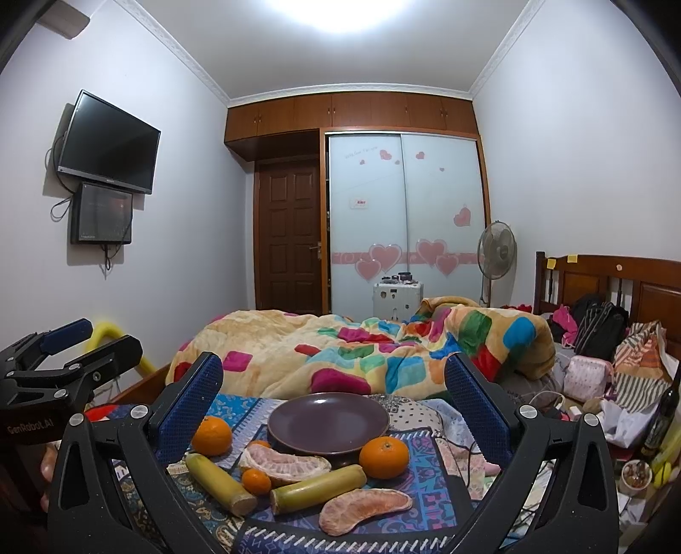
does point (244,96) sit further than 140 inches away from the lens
no
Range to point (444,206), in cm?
213.5 centimeters
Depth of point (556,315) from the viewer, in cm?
104.1 centimeters
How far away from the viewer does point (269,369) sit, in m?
0.717 meters
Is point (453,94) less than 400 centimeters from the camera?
yes
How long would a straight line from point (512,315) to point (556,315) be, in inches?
31.9 inches
